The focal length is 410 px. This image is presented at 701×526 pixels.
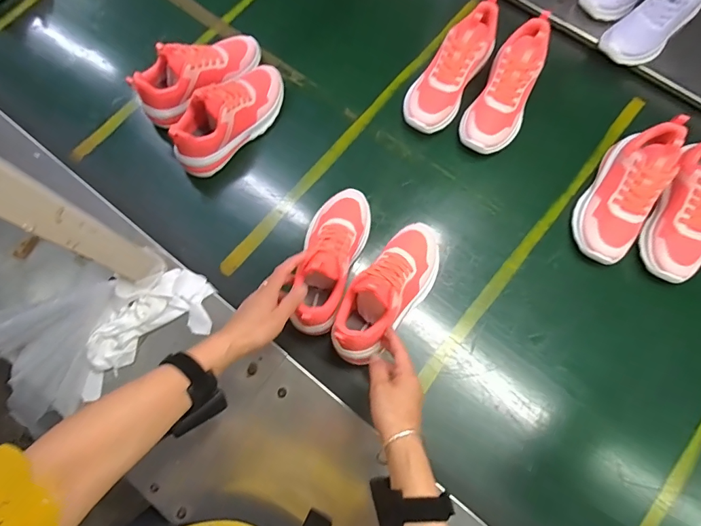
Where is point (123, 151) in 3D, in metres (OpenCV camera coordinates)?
(-0.401, -0.197, 0.702)

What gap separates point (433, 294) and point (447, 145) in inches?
10.36

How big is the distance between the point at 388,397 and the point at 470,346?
0.228m

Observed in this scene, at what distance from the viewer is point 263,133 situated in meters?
0.723

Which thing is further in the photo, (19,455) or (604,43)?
(604,43)

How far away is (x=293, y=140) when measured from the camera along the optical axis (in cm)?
73.9

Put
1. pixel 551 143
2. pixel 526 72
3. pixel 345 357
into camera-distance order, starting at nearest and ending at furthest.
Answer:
pixel 345 357
pixel 526 72
pixel 551 143

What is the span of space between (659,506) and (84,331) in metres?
0.849

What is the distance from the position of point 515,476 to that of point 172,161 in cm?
73.4

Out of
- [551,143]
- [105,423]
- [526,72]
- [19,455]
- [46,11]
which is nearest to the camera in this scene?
[19,455]

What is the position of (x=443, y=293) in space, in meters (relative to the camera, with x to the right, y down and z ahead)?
(0.149, 0.049, 0.669)

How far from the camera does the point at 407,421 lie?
44.8 centimetres

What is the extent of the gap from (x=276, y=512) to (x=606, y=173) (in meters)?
0.746

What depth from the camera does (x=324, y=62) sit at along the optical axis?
76.8 centimetres

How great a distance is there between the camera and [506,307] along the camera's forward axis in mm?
658

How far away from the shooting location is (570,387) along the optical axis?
62.9 cm

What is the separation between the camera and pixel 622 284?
26.26 inches

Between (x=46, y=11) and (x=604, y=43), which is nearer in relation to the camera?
(x=604, y=43)

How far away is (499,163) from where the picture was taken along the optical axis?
0.725 m

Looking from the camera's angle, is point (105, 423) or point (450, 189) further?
point (450, 189)

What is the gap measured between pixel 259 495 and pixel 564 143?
0.770 meters

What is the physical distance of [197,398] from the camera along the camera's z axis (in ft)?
1.445

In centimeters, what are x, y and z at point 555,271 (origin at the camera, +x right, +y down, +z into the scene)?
(32.4, 1.3, 67.2)
